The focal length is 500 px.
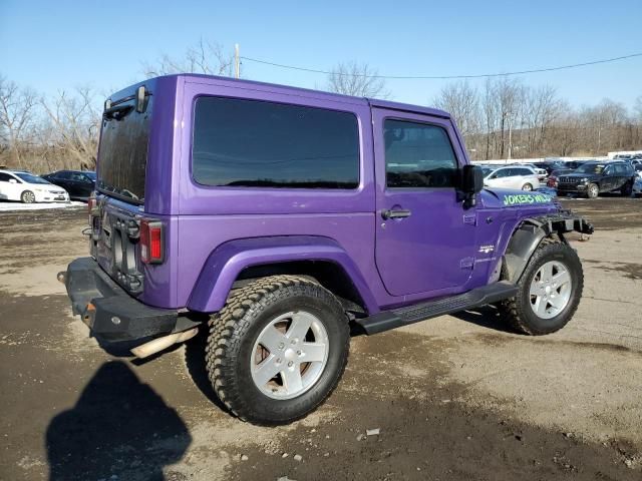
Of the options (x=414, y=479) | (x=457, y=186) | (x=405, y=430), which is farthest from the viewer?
(x=457, y=186)

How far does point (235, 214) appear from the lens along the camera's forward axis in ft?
9.82

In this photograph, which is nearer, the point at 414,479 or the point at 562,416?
the point at 414,479

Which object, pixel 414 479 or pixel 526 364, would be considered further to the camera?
pixel 526 364

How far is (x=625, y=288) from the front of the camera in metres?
6.59

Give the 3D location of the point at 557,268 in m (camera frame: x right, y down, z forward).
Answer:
(2.31, 0.27, 4.88)

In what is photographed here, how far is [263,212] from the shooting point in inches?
122

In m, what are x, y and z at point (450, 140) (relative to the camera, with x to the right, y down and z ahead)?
(1.09, -0.84, 4.20)

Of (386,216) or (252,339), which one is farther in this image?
(386,216)

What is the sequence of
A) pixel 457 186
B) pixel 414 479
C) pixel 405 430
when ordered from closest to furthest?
1. pixel 414 479
2. pixel 405 430
3. pixel 457 186

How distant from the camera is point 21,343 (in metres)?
4.57

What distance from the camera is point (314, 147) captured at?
3.36 m

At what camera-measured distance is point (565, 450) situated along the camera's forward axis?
290 cm

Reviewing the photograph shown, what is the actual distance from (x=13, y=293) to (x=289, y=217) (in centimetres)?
500

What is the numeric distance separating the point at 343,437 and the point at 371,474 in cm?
40

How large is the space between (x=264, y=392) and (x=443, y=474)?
3.71 ft

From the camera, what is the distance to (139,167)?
10.3ft

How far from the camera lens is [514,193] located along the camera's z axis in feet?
15.7

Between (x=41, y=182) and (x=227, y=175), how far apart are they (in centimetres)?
2170

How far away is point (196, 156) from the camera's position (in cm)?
291

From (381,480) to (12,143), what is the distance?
60171 millimetres

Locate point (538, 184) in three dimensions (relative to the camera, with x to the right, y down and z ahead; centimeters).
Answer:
(1011, -259, 2327)

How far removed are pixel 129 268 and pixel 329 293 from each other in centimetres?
128
